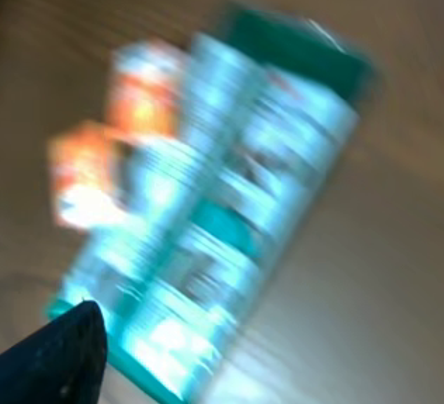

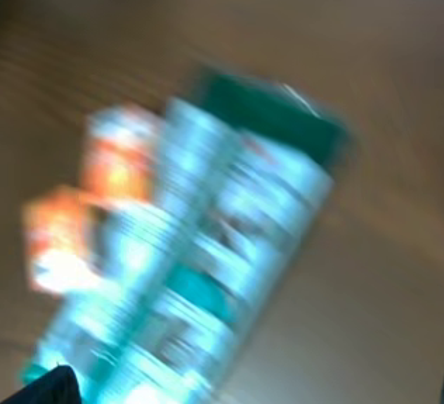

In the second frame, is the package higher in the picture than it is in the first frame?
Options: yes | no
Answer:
no
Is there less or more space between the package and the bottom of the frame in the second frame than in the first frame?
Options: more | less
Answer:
less
